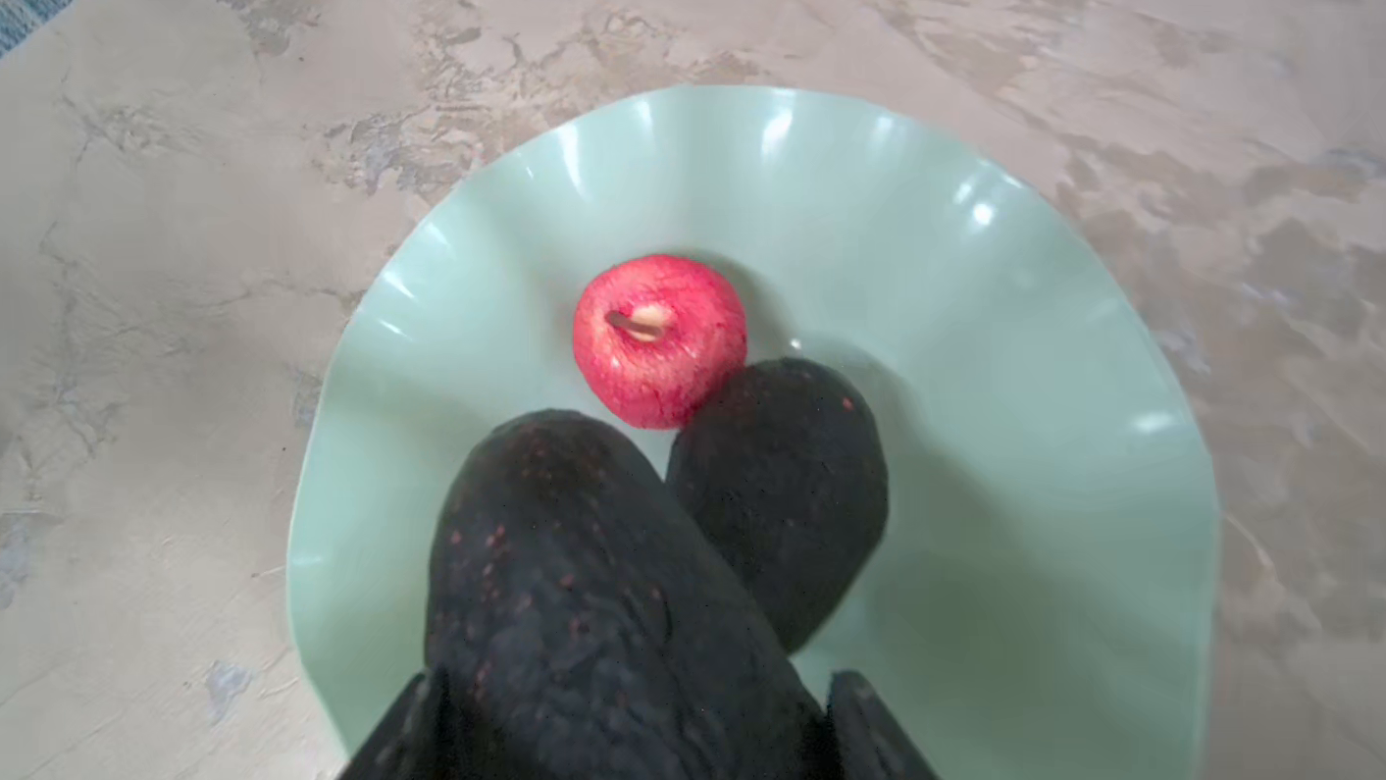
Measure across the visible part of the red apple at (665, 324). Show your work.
Actual span ≈ 5.2 cm
Edges: (595, 394), (718, 273)
Span in pixels = √((718 − 595)² + (394 − 273)²) = 173 px
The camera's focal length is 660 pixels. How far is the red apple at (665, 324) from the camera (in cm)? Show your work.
Depth = focal length × actual span ÷ span in pixels = 660 × 5.2 ÷ 173 = 19.8 cm
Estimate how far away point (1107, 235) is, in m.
0.248
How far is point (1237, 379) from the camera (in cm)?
22.1
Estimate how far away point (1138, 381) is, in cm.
16.6
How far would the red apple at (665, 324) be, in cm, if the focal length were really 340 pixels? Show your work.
Depth = focal length × actual span ÷ span in pixels = 340 × 5.2 ÷ 173 = 10.2 cm
